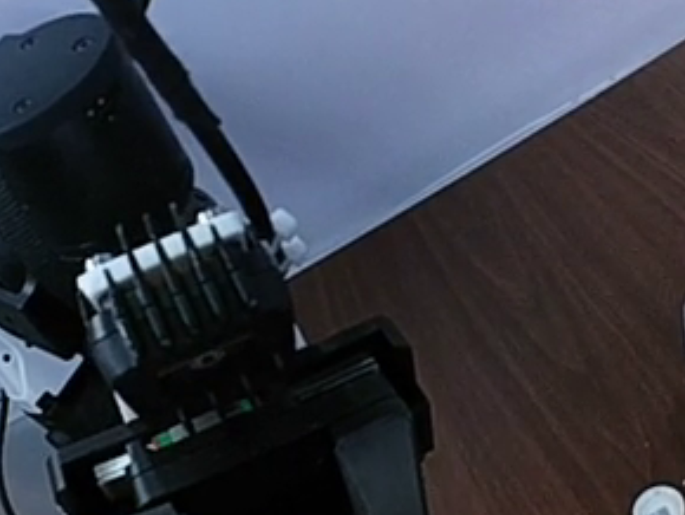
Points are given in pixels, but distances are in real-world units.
### Pixel (289, 119) from pixel (414, 464), distance?
54.3 cm

### From this vantage point, how far off is pixel (596, 211)?
61.8 cm

### How far is pixel (527, 185) from where the picture was taken?
67.4 cm

### Pixel (251, 402) and pixel (549, 249): which of them is farther from the lens?
Pixel (549, 249)

### Okay, pixel (414, 464) versus pixel (610, 164): which one's closer to the camera?
Pixel (414, 464)

